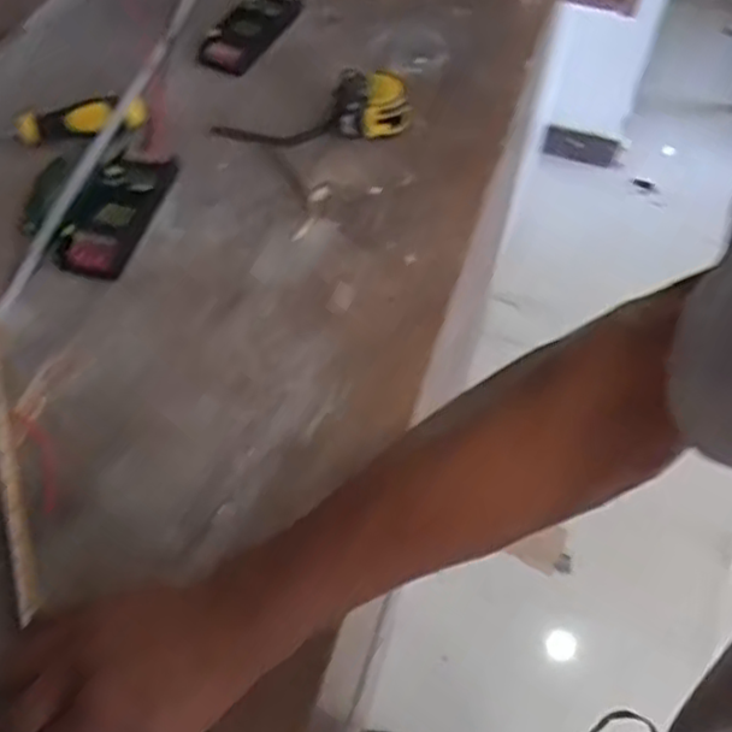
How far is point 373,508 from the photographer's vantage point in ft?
1.334

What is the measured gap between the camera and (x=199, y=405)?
58.3 cm

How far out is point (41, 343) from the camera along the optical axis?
613mm

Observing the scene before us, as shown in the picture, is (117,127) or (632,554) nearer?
(117,127)

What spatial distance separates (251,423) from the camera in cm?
56.9

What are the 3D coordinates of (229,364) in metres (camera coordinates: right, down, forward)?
(-0.103, -0.001, 0.608)

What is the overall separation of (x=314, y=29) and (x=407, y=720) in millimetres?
1101

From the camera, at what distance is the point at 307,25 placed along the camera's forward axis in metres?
0.877

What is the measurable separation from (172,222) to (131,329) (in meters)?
0.118

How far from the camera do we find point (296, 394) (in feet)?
1.951

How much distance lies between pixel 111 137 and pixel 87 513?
37.3 cm

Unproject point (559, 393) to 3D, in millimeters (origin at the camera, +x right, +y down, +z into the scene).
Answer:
(87, 12, 361)

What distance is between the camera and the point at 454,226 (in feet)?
2.278

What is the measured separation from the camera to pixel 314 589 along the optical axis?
41.1 cm

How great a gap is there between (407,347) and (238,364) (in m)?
0.129

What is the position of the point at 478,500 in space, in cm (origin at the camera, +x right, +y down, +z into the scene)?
(5.5, 6.6, 39.3)

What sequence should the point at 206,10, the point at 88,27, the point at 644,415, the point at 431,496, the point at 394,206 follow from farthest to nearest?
the point at 206,10
the point at 88,27
the point at 394,206
the point at 431,496
the point at 644,415

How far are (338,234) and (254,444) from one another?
0.218m

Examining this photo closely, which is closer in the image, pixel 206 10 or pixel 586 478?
pixel 586 478

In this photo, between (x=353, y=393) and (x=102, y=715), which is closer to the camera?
(x=102, y=715)

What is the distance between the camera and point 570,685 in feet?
4.270

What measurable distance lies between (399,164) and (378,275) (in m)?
0.147

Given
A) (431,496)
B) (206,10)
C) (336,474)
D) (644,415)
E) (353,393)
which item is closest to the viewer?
(644,415)
